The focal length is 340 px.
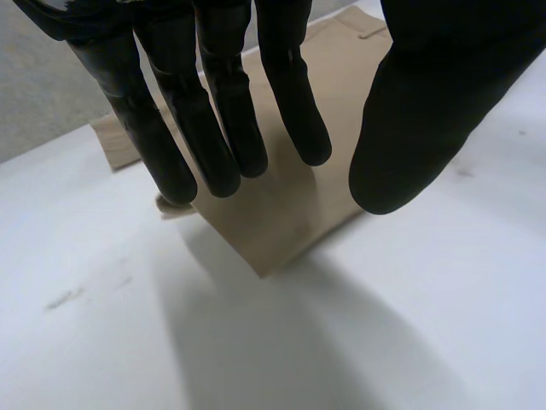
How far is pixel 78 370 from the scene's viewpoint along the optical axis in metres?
0.191

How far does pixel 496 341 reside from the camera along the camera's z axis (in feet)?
0.538

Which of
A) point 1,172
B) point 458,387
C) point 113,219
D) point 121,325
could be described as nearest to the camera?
point 458,387

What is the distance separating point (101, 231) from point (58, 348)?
0.338ft

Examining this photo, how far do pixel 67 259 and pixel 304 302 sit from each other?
19.5 cm

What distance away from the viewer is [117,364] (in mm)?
190

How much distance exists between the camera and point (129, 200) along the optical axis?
0.998 feet

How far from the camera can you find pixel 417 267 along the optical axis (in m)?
0.199

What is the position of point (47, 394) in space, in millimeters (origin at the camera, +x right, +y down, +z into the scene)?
(-126, 104, 185)

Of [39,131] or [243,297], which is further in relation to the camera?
[39,131]

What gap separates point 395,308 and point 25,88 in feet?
2.461

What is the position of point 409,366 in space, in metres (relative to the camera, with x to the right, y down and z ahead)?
(0.066, 0.078, 0.162)

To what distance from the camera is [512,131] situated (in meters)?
0.261

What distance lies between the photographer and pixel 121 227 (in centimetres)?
27.9

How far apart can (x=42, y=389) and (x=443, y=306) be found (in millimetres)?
228

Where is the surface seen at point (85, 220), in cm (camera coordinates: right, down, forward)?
(-17.0, 1.2, 30.1)

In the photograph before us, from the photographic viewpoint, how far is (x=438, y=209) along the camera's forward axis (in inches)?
8.93

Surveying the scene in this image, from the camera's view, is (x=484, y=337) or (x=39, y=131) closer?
(x=484, y=337)

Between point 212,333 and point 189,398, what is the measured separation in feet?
0.113

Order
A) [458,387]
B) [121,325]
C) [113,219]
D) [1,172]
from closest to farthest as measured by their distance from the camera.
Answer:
[458,387] → [121,325] → [113,219] → [1,172]

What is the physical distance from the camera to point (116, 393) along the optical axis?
17.9cm

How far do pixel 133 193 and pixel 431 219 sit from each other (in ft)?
0.826

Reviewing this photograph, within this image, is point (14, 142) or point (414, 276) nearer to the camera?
point (414, 276)
